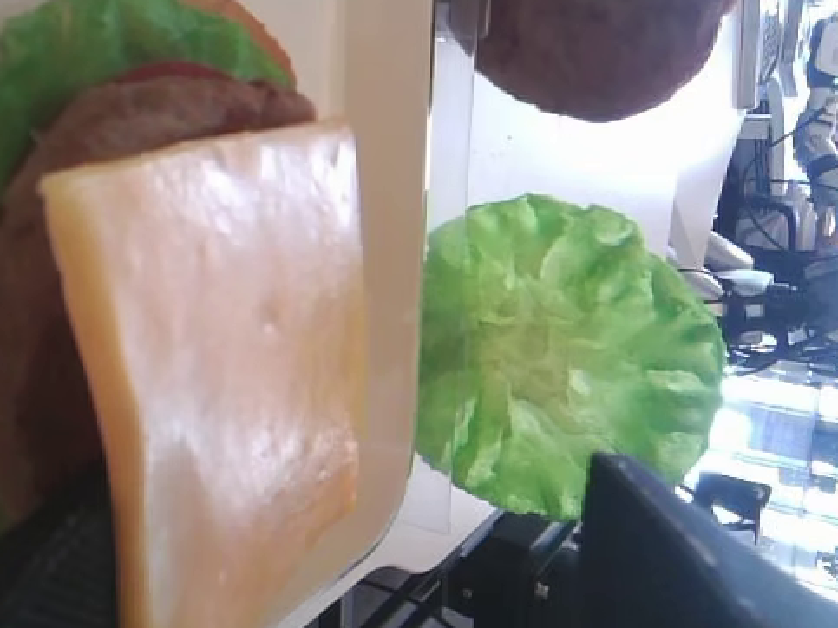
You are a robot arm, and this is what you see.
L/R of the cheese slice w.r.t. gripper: left
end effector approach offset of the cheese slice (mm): 6
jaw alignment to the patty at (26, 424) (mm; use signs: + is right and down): (-49, -8)
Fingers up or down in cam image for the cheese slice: up
